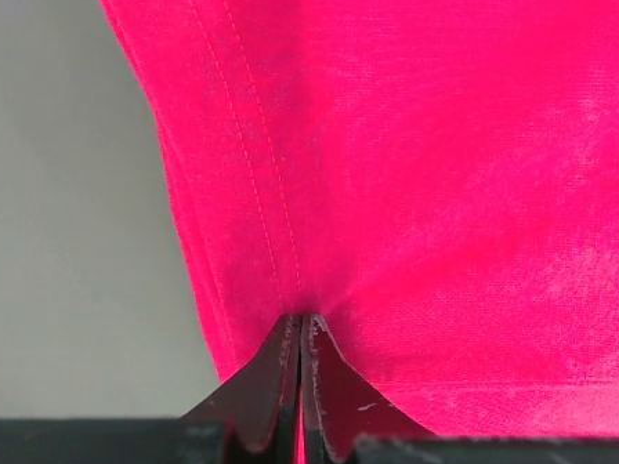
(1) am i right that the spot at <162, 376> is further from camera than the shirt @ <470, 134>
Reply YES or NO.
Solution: YES
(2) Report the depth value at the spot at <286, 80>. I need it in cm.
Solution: Around 12.6cm
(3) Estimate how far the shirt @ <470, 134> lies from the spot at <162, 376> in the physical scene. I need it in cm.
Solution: Around 11.8cm
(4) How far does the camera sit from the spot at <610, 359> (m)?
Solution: Around 0.134m
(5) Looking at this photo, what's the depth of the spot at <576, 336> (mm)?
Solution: Around 133mm
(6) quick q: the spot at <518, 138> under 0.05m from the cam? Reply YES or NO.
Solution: NO
